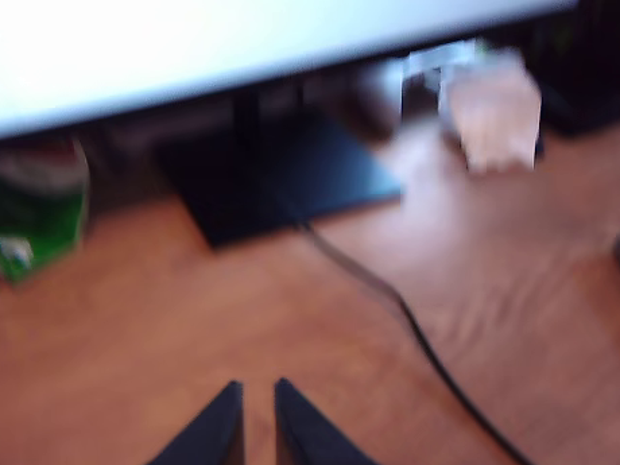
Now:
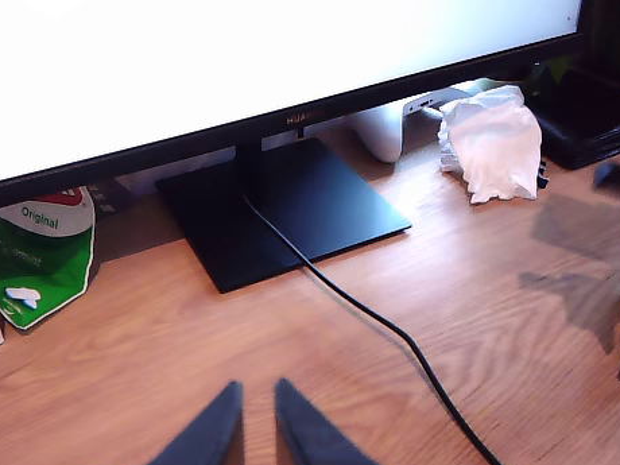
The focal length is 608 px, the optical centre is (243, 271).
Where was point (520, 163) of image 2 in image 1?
[518, 131]
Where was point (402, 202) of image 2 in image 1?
[399, 167]
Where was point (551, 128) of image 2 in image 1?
[552, 100]
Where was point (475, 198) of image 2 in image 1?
[472, 166]
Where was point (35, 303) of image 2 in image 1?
[27, 256]
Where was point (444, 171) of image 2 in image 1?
[442, 138]
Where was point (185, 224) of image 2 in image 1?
[179, 184]
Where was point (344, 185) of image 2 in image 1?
[341, 149]
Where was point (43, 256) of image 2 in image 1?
[36, 210]
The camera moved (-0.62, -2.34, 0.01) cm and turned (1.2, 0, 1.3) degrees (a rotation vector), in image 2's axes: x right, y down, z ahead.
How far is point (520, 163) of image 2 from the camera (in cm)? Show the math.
Same point in image 1: (518, 131)
Lens distortion: small
With the camera's turn undone = (518, 131) rotated by (-1.2, 0, -1.3) degrees = (514, 138)
Disparity in y = 138 − 163 = -25 px
Pixels from centre = 138 − 271 = -133 px
Depth = (focal length × move down − pixels from centre × move ahead) ÷ disparity = (608 × (-2.34) − (-133) × 0.01) ÷ (-25) = (-1422.72 − (-1.33)) ÷ (-25) = -1421.39 ÷ (-25) = 56.9 cm
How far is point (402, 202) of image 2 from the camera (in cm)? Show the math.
Same point in image 1: (399, 167)
Lens distortion: small
With the camera's turn undone = (399, 167) rotated by (-1.2, 0, -1.3) degrees = (396, 177)
Disparity in y = 177 − 202 = -25 px
Pixels from centre = 177 − 271 = -94 px
Depth = (focal length × move down − pixels from centre × move ahead) ÷ disparity = (608 × (-2.34) − (-94) × 0.01) ÷ (-25) = (-1422.72 − (-0.94)) ÷ (-25) = -1421.78 ÷ (-25) = 56.9 cm
